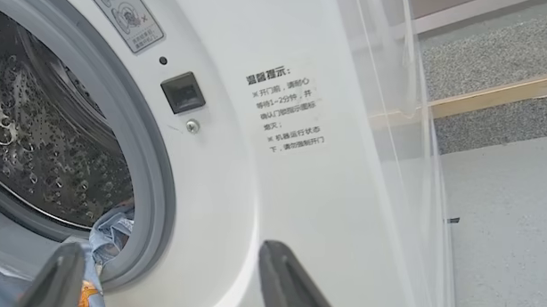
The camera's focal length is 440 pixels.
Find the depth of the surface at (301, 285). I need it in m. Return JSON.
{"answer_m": 0.088}
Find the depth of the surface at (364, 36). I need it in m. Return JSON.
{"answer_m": 0.254}
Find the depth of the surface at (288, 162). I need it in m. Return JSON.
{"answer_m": 0.260}
